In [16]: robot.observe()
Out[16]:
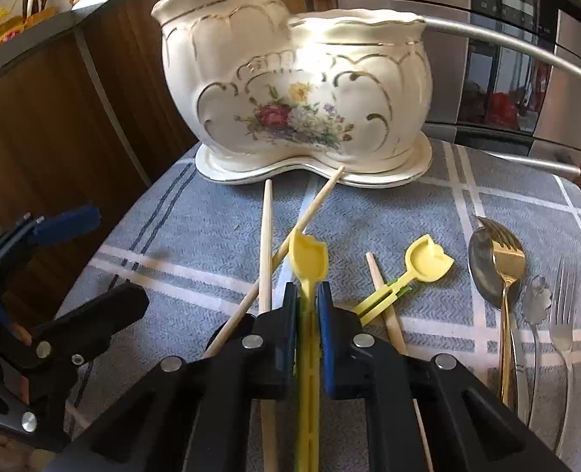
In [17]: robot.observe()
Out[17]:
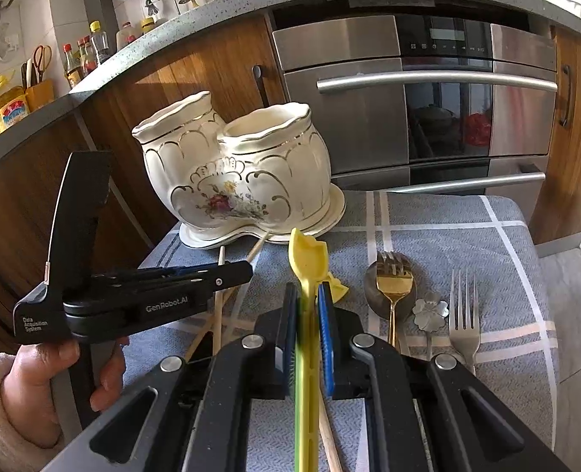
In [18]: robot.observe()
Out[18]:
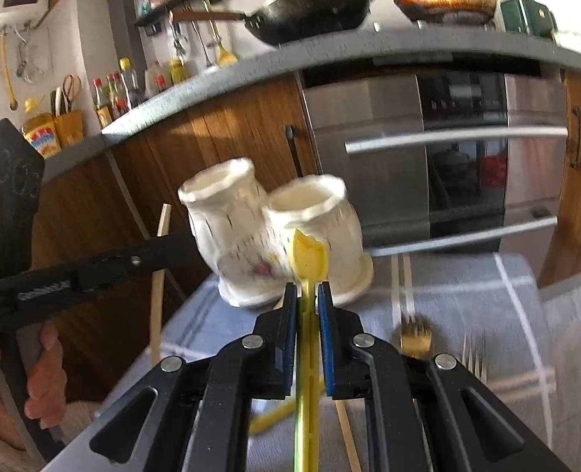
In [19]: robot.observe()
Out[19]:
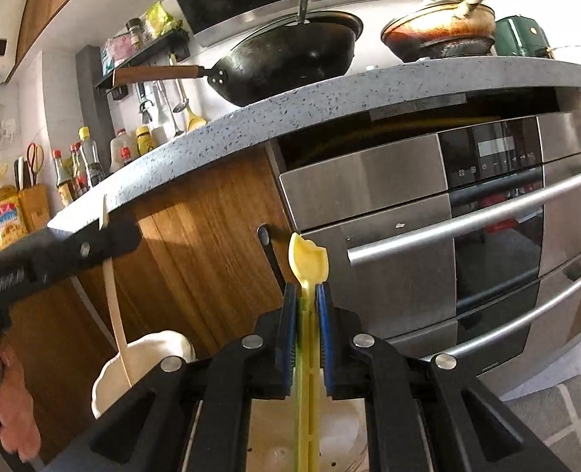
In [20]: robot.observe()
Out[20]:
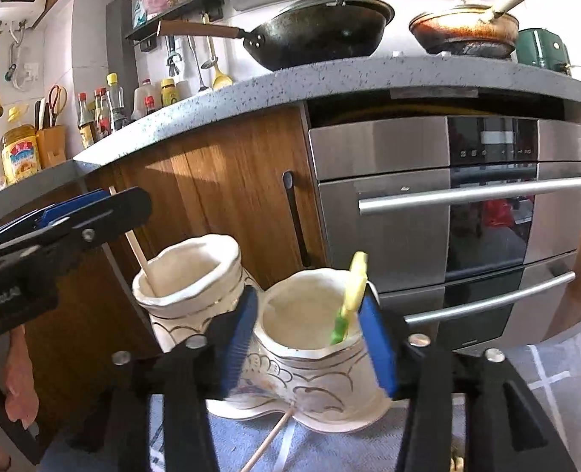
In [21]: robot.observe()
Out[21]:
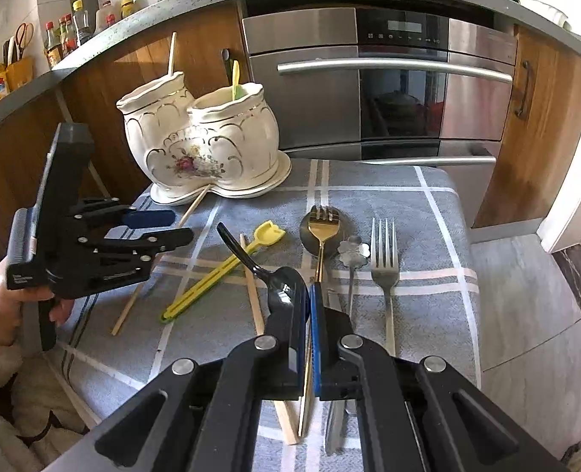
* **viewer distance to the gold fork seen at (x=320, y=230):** 23 cm
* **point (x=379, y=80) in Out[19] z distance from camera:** 22 cm
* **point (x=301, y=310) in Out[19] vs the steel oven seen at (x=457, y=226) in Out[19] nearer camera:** Point (x=301, y=310) in Out[19]
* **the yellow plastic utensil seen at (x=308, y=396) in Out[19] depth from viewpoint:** 9 cm
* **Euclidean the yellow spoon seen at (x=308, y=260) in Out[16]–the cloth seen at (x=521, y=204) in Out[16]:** 17 cm
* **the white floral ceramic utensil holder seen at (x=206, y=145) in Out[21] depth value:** 23 cm
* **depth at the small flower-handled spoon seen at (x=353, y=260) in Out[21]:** 22 cm
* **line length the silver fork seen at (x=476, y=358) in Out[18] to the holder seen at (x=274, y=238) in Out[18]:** 21 cm
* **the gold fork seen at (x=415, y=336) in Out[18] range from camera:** 19 cm
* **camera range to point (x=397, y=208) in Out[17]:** 25 cm
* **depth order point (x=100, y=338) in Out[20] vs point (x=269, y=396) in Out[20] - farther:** Point (x=100, y=338) in Out[20]
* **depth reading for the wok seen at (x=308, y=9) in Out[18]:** 41 cm
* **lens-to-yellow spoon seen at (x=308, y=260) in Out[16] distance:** 13 cm
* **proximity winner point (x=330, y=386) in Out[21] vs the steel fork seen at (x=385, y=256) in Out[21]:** Point (x=330, y=386) in Out[21]
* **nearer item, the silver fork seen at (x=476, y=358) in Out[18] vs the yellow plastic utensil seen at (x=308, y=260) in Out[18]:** The yellow plastic utensil
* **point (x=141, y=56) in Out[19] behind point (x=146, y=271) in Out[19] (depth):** 28 cm
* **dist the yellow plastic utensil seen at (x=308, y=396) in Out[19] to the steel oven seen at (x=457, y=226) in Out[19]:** 25 cm
